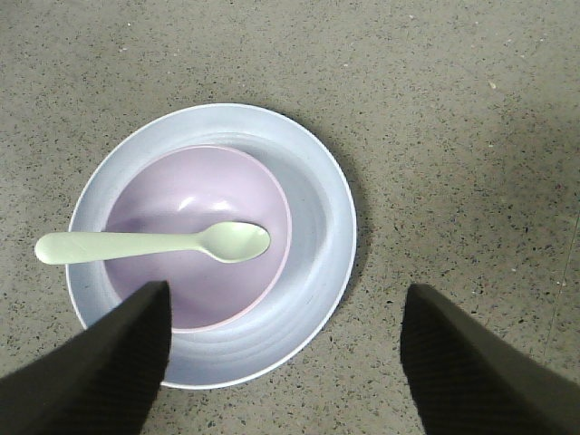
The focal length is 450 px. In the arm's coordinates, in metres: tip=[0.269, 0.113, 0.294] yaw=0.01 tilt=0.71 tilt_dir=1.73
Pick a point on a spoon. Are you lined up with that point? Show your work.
Spoon: at (232, 242)
Going straight down, the gripper lands at: (318, 341)
Error right in the image ≈ -0.063 m
Error up in the image ≈ 0.070 m
Image right, in the arm's axes = (cos(yaw), sin(yaw)) = (cos(0.01), sin(0.01)) = (1.000, 0.010)
Image up, in the arm's axes = (-sin(yaw), cos(yaw)) = (-0.010, 1.000)
Move = error right * image right + error up * image up = -0.063 * (1.000, 0.010) + 0.070 * (-0.010, 1.000) = (-0.064, 0.069) m
Target = tip + move = (0.269, 0.113) + (-0.064, 0.069) = (0.205, 0.182) m
Distance to move = sqrt((-0.064)^2 + 0.069^2) = 0.094 m
Lined up (within 0.02 m)? 0.094 >= 0.02, so no
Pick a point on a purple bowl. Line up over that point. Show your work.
Purple bowl: at (196, 188)
Going straight down, the gripper lands at: (318, 341)
Error right in the image ≈ -0.096 m
Error up in the image ≈ 0.115 m
Image right, in the arm's axes = (cos(yaw), sin(yaw)) = (cos(0.01), sin(0.01)) = (1.000, 0.010)
Image up, in the arm's axes = (-sin(yaw), cos(yaw)) = (-0.010, 1.000)
Move = error right * image right + error up * image up = -0.096 * (1.000, 0.010) + 0.115 * (-0.010, 1.000) = (-0.097, 0.114) m
Target = tip + move = (0.269, 0.113) + (-0.097, 0.114) = (0.172, 0.227) m
Distance to move = sqrt((-0.097)^2 + 0.114^2) = 0.150 m
Already lined up (within 0.02 m)? 0.150 >= 0.02, so no
